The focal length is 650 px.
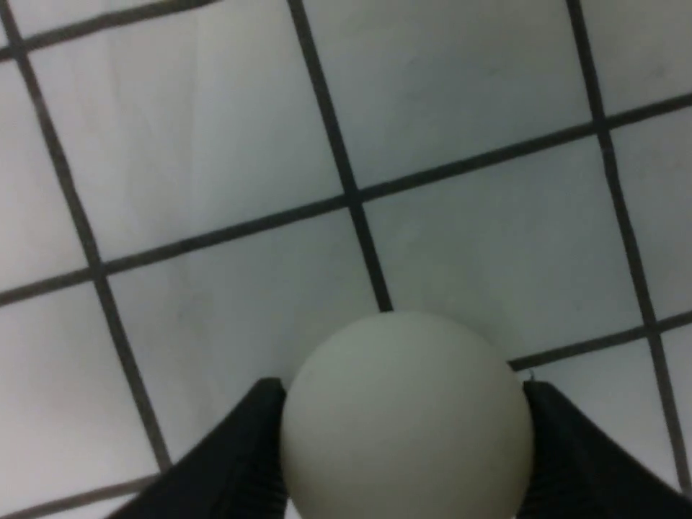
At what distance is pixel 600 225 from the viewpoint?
0.394 feet

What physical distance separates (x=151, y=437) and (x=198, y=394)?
0.012 metres

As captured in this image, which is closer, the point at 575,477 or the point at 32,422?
the point at 575,477

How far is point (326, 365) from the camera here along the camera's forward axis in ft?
0.338

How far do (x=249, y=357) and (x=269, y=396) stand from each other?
0.017 meters

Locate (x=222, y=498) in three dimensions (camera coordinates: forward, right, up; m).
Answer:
(0.079, -0.015, -0.029)

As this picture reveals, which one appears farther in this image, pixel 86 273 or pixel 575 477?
pixel 86 273

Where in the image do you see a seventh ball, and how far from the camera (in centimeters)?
(404, 418), 9.6 centimeters

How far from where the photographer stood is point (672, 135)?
11.8 centimetres

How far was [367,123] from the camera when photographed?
11.8cm

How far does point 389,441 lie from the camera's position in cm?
9.5

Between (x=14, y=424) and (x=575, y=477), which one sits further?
(x=14, y=424)

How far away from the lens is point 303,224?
12.0 centimetres

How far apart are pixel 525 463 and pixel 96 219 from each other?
0.084 meters

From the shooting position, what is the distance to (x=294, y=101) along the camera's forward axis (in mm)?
118

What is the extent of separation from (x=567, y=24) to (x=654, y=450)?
8.3cm

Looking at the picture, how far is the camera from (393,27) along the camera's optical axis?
116mm

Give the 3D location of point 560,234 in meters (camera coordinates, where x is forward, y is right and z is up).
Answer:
(0.120, 0.040, 0.005)
